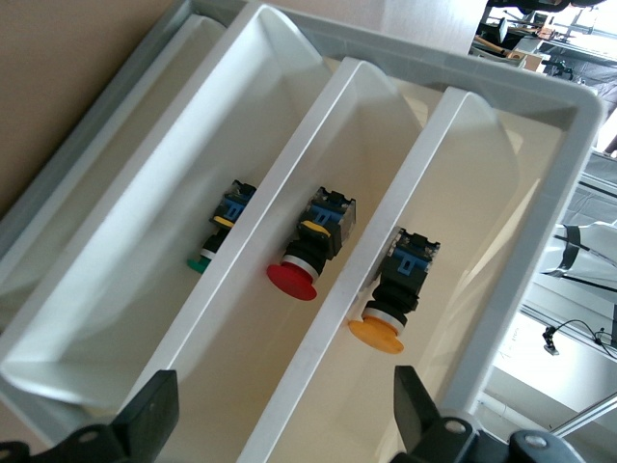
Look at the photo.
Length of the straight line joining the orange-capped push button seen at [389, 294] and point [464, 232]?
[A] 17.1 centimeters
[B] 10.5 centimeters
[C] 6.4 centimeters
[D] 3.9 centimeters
A
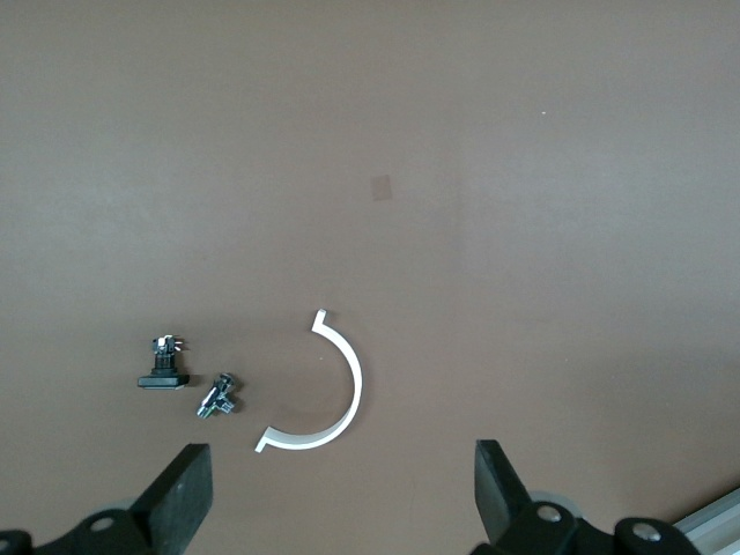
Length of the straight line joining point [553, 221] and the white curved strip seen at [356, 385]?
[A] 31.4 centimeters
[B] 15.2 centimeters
A
